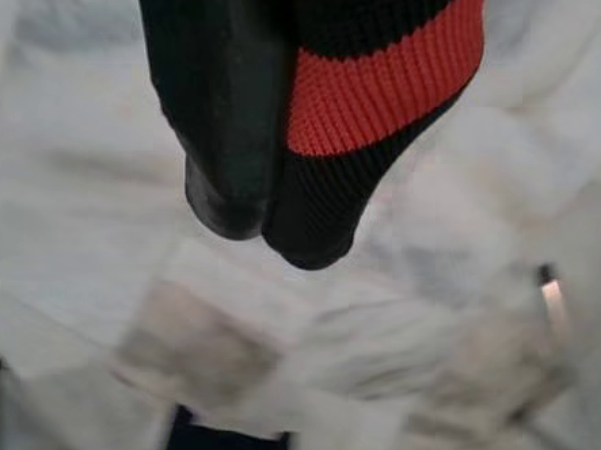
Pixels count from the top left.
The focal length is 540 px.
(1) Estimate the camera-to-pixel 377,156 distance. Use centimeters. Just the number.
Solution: 6.6
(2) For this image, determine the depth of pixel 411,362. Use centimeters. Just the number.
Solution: 109.0
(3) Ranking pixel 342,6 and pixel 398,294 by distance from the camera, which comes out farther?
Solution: pixel 398,294
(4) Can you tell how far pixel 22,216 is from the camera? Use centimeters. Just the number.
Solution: 83.9
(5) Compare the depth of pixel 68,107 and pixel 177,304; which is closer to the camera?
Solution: pixel 68,107
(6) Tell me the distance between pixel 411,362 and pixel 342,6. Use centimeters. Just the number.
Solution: 108.6
